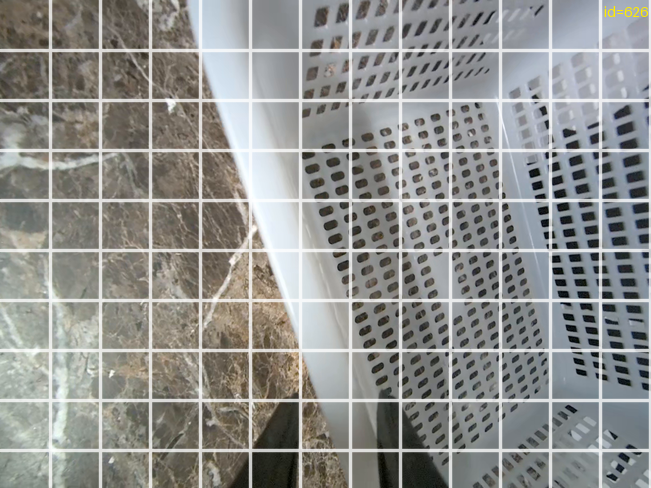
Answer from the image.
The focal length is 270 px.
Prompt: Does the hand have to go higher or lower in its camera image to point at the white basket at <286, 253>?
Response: The gripper should go up.

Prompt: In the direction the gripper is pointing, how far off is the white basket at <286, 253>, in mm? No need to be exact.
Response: About 8 mm.

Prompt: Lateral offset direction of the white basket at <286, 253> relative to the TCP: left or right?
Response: Left, as far as I can tell.

